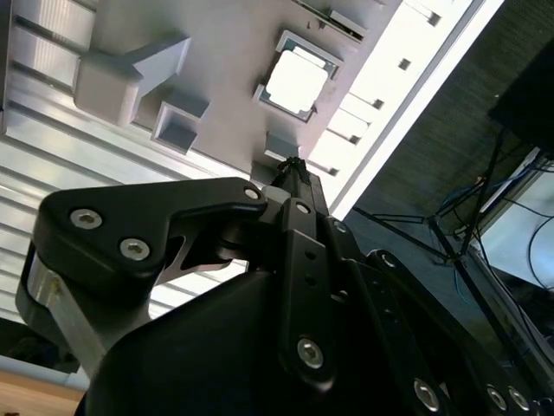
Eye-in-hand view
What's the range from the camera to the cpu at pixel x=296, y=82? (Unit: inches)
Approximately 11.4 inches.

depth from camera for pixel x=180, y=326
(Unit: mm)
I'd say 66 millimetres.

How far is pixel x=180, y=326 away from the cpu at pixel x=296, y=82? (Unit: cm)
About 25.8 centimetres.

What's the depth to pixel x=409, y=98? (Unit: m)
I'd estimate 0.317 metres.

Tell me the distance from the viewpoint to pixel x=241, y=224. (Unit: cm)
Roughly 11.3 centimetres.

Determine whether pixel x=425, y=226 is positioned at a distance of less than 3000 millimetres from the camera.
yes

